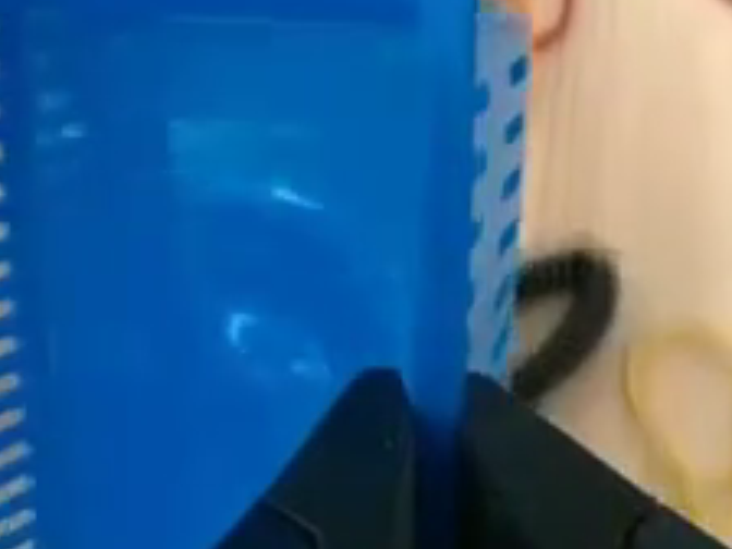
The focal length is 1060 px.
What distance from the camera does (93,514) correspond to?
0.161 meters

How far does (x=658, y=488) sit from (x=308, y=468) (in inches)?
6.56

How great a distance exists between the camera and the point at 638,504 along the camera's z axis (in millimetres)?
76

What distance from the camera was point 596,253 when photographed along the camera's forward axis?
25.7 cm

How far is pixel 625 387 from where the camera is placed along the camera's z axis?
0.802 feet

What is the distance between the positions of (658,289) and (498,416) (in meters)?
0.175

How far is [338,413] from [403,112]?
5.3 centimetres

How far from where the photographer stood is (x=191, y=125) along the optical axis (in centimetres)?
14.3

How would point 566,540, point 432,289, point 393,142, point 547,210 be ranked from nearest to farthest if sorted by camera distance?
1. point 566,540
2. point 432,289
3. point 393,142
4. point 547,210

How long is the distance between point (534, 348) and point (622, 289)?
0.028 m

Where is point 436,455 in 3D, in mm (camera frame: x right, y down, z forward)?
(6, 16, 93)

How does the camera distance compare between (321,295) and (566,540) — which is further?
(321,295)

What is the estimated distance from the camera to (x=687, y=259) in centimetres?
26.1

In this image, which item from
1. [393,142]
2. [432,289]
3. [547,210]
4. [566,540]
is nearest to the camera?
[566,540]

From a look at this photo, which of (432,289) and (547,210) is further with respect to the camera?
(547,210)

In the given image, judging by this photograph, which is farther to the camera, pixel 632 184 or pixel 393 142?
pixel 632 184

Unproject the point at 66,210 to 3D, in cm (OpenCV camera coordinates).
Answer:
(-4.3, -0.9, 15.0)

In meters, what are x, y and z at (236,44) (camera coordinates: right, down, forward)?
(-0.017, -0.031, 0.139)

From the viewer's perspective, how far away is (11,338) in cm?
15.4

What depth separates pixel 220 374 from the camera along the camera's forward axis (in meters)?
0.151

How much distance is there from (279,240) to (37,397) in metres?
0.046

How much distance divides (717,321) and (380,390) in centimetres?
17.2

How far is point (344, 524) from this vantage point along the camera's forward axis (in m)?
0.072
